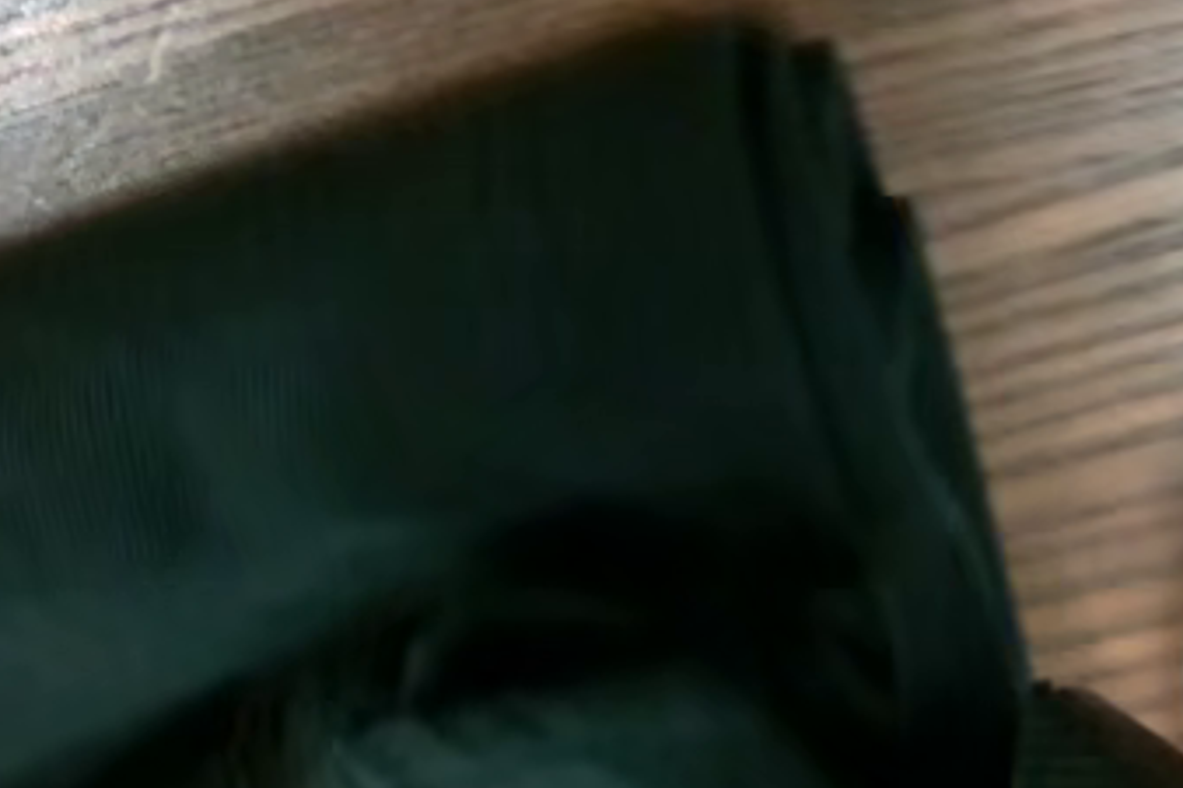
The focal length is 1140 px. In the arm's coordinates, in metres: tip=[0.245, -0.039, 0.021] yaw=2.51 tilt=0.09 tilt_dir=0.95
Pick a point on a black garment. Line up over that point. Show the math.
Black garment: pixel (323, 569)
Where the gripper would land: (657, 511)
Error right in the image ≈ -0.036 m
Error up in the image ≈ -0.008 m
Image right, in the arm's axes = (cos(yaw), sin(yaw)) = (cos(2.51), sin(2.51)) = (-0.807, 0.590)
Image up, in the arm's axes = (-sin(yaw), cos(yaw)) = (-0.590, -0.807)
Move = error right * image right + error up * image up = -0.036 * (-0.807, 0.590) + (-0.008) * (-0.590, -0.807) = (0.034, -0.015) m
Goal = tip + move = (0.245, -0.039) + (0.034, -0.015) = (0.279, -0.054) m
Distance to move = sqrt(0.034^2 + (-0.015)^2) = 0.037 m
Lined up before the move (within 0.02 m)? 0.037 >= 0.02, so no
